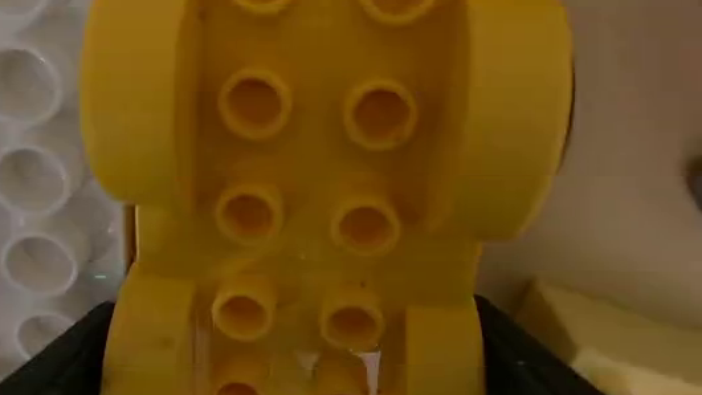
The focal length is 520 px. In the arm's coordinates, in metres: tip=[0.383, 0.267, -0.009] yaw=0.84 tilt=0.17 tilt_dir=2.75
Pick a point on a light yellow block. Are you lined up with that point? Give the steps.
Light yellow block: at (636, 365)
Spot straight below the gripper: (292, 326)
Gap right in the picture ≈ 0.057 m
Gap up in the picture ≈ 0.000 m
Picture right, in the arm's axes = (cos(yaw), sin(yaw)) = (cos(0.84), sin(0.84)) = (0.667, 0.745)
Picture up, in the arm's axes = (-sin(yaw), cos(yaw)) = (-0.745, 0.667)
Move = gap right × picture right + gap up × picture up = 0.057 × (0.667, 0.745) + 0.000 × (-0.745, 0.667) = (0.038, 0.042) m
Goal = tip + move = (0.383, 0.267) + (0.038, 0.042) = (0.421, 0.309) m
Distance to move = √(0.038² + 0.042²) = 0.057 m
Lined up (within 0.02 m)? 0.057 ≥ 0.02, so no
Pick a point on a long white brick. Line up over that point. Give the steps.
Long white brick: at (20, 88)
Spot straight below the gripper: (292, 326)
Gap right in the picture ≈ -0.043 m
Gap up in the picture ≈ 0.045 m
Picture right, in the arm's axes = (cos(yaw), sin(yaw)) = (cos(0.84), sin(0.84)) = (0.667, 0.745)
Picture up, in the arm's axes = (-sin(yaw), cos(yaw)) = (-0.745, 0.667)
Move = gap right × picture right + gap up × picture up = -0.043 × (0.667, 0.745) + 0.045 × (-0.745, 0.667) = (-0.062, -0.002) m
Goal = tip + move = (0.383, 0.267) + (-0.062, -0.002) = (0.321, 0.265) m
Distance to move = √((-0.062)² + (-0.002)²) = 0.062 m
Lined up to begin with (within 0.02 m)? 0.062 ≥ 0.02, so no
